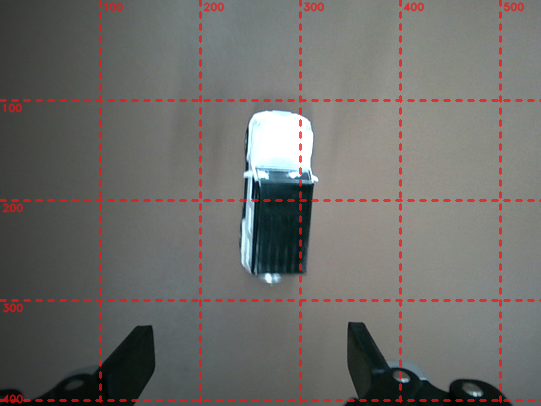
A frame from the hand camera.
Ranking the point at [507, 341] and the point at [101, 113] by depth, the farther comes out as the point at [507, 341].
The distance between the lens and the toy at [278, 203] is 8.6 inches.
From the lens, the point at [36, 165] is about 9.6 inches away.
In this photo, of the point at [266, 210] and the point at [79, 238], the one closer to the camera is the point at [266, 210].
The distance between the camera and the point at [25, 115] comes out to 9.3 inches.
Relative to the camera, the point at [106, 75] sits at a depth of 9.5 inches.
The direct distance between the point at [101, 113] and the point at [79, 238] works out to 3.9 inches.
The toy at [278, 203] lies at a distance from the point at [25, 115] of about 7.7 inches.
